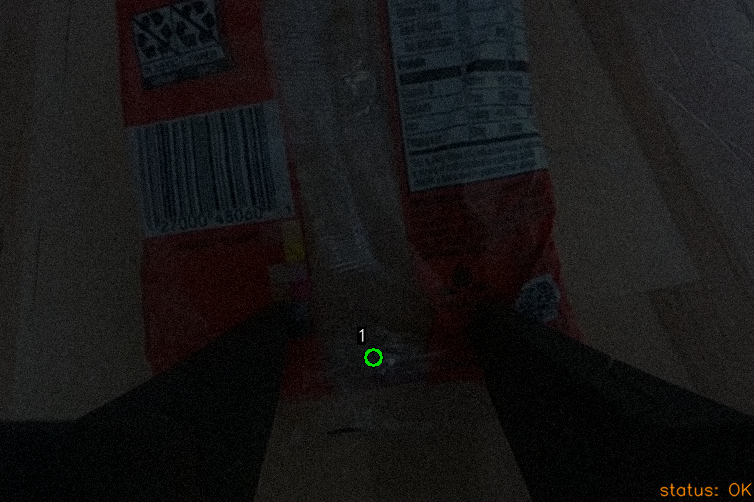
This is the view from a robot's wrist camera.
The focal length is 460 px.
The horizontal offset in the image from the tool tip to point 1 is 0.6cm to the left.
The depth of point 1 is 9.0cm.
